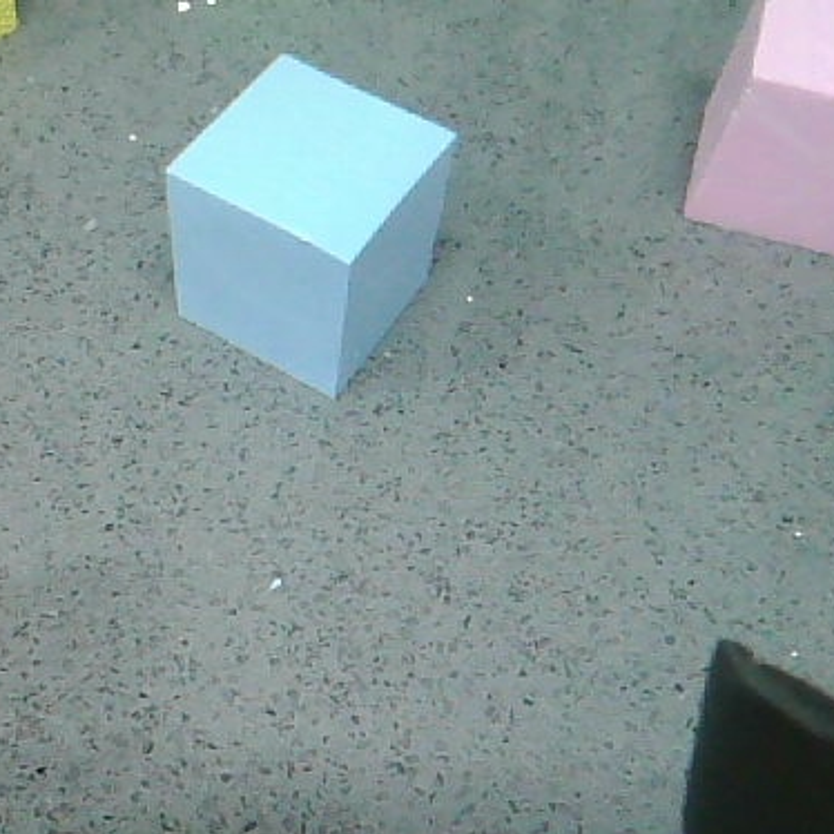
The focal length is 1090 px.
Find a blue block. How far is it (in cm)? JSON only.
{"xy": [306, 195], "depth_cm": 29.6}
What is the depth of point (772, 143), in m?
0.35
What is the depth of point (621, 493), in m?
0.32
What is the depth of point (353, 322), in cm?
31.2
